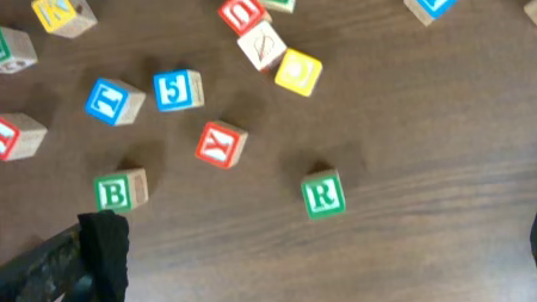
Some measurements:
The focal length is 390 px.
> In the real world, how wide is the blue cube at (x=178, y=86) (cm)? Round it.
4 cm.
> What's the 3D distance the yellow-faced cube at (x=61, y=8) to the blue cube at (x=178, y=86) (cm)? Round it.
12 cm.
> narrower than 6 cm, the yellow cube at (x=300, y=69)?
Yes.
